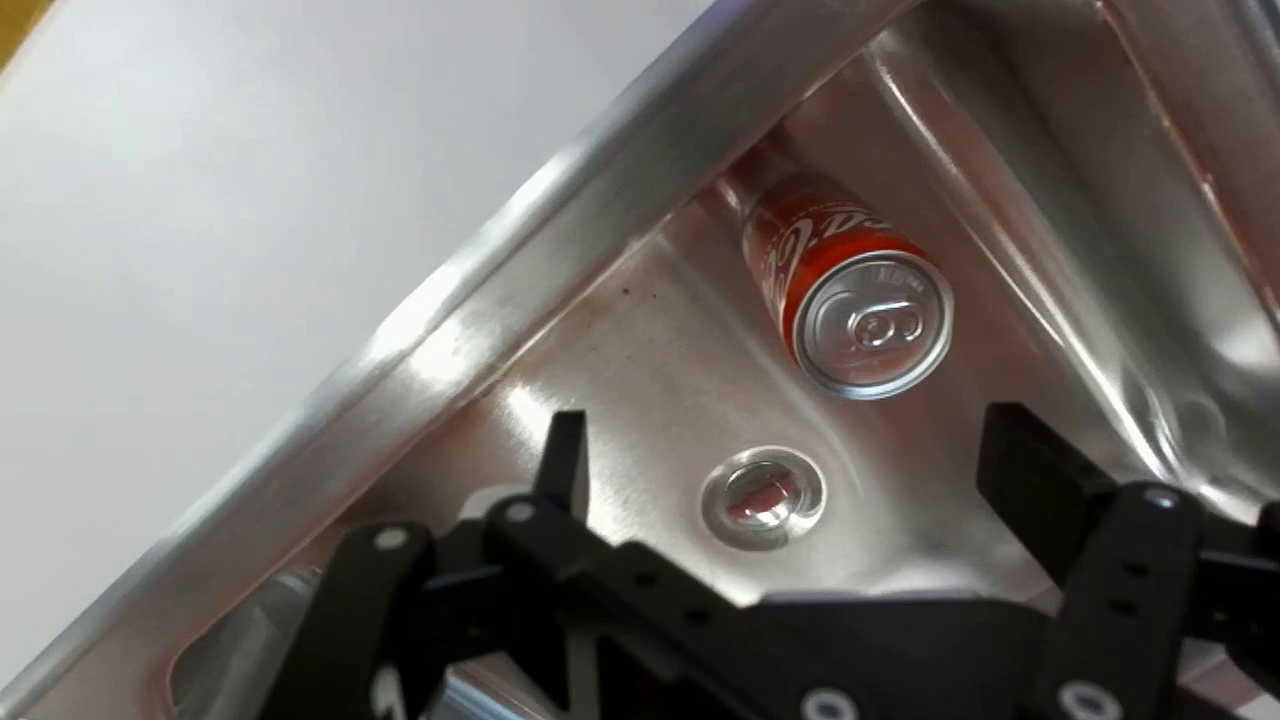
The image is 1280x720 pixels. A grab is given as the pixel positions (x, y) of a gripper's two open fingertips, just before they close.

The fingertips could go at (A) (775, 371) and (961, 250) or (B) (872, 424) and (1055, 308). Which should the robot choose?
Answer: A

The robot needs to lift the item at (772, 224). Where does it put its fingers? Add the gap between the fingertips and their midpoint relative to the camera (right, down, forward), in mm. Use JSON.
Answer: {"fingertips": [[759, 348], [946, 232]], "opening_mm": 76, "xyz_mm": [74, -25, 265]}

